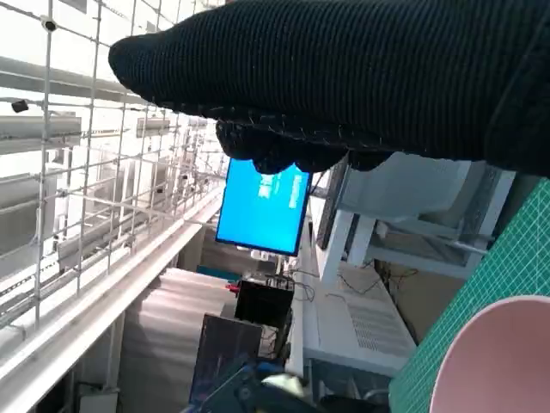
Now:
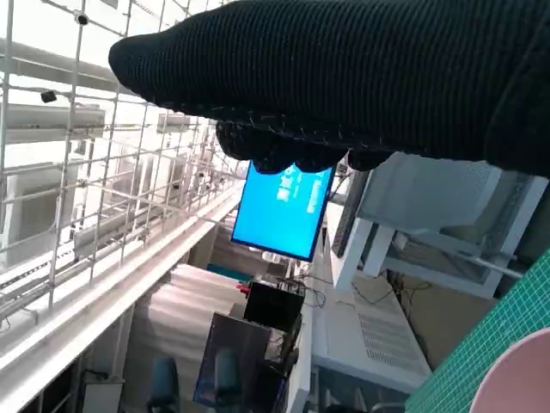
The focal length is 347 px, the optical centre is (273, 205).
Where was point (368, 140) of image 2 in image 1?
on the gripper
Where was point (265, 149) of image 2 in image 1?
on the gripper
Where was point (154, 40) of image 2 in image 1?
on the gripper
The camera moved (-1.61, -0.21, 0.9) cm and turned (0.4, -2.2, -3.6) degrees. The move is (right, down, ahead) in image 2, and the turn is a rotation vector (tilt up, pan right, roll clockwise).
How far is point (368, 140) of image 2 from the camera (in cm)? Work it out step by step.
In image 1: it moves with the camera, so can't triangulate
Depth: about 6.5 cm
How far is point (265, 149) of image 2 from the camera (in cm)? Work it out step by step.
In image 1: it moves with the camera, so can't triangulate
Depth: about 10.7 cm
